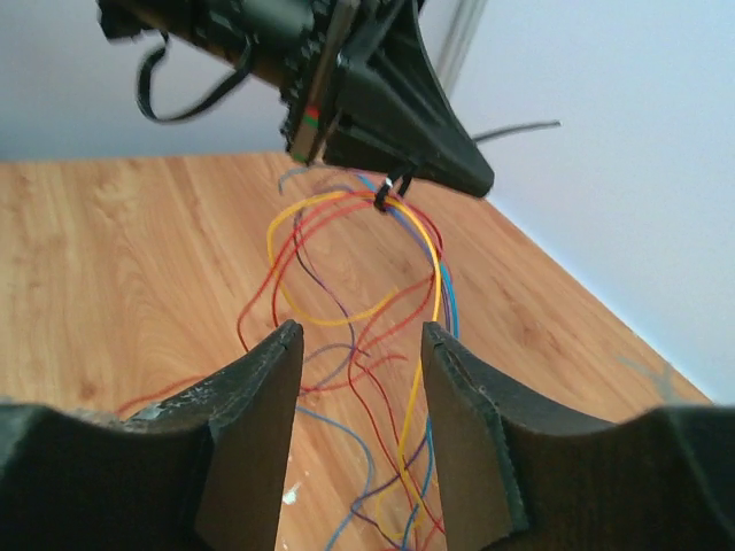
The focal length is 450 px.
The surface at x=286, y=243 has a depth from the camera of 0.516 m.
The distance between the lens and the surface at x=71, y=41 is 0.500 m.
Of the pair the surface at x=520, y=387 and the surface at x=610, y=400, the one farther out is the surface at x=610, y=400.
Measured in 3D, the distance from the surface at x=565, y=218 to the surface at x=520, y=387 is 0.633 m.
